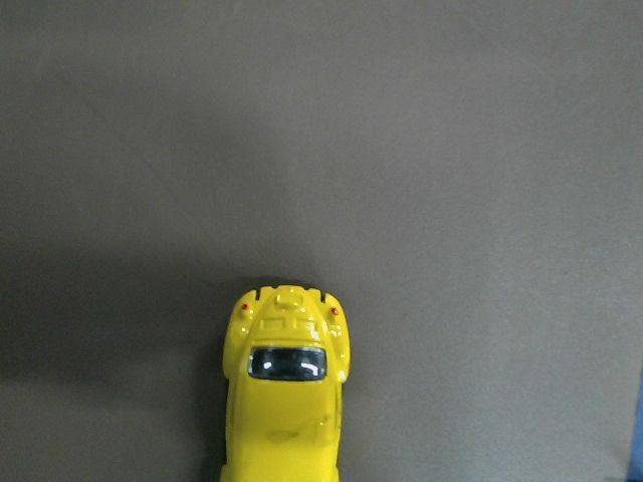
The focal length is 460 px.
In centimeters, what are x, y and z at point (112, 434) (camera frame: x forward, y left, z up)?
(19.1, 8.7, -8.0)

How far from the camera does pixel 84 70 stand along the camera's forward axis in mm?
172

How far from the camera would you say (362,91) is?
0.18m

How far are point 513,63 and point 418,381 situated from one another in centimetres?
13.4

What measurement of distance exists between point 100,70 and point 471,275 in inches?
6.49

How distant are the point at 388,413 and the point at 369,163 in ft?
0.35

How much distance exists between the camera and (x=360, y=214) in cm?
18.6

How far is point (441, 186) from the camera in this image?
0.612ft

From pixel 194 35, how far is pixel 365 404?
16.2 cm

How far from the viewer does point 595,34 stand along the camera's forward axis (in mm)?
183

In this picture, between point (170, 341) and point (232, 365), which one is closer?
point (232, 365)

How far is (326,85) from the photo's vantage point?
17.9 centimetres

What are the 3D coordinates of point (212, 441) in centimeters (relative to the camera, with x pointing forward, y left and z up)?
(19.4, 4.6, -8.4)

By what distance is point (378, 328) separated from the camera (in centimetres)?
19.3

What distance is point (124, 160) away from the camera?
17.7 cm

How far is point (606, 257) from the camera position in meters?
0.20

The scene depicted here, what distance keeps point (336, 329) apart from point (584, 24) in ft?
0.51

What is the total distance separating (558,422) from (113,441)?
0.19 meters

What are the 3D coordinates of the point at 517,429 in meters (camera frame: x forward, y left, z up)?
(0.202, -0.085, -0.083)

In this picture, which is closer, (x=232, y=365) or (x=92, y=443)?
(x=232, y=365)

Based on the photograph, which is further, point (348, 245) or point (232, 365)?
point (348, 245)
